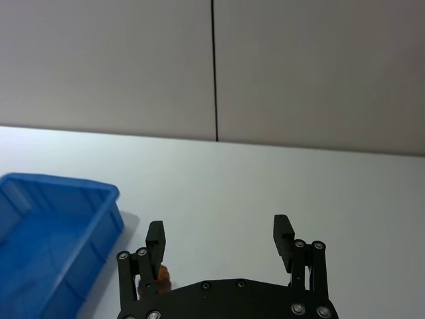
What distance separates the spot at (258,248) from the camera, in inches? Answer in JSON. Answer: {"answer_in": 13.5}
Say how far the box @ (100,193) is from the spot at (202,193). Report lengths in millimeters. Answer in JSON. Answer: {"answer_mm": 153}
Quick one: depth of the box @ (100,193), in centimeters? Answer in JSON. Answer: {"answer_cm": 34.3}
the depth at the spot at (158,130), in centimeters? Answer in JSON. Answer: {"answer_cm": 53.8}
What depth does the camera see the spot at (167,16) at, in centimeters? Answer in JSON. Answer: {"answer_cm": 39.9}
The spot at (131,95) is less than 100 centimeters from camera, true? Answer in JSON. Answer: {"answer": true}
